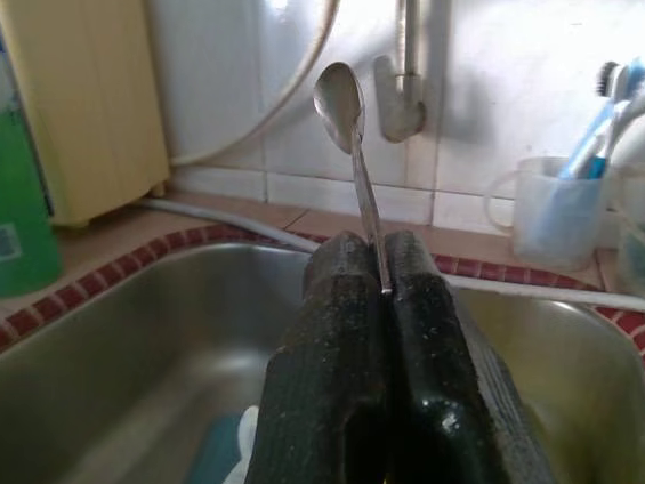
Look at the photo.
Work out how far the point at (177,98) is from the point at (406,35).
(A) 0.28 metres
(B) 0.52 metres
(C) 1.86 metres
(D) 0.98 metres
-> A
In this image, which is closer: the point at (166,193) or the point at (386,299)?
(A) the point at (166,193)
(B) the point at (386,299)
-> B
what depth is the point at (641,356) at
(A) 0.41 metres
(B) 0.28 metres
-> B
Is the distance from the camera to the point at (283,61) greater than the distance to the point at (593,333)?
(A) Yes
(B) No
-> A
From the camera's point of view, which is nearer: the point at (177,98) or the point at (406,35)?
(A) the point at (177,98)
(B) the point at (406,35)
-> B
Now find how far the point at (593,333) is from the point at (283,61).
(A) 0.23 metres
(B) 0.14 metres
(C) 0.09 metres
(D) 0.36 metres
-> D
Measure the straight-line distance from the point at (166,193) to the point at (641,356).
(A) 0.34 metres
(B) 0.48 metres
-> B
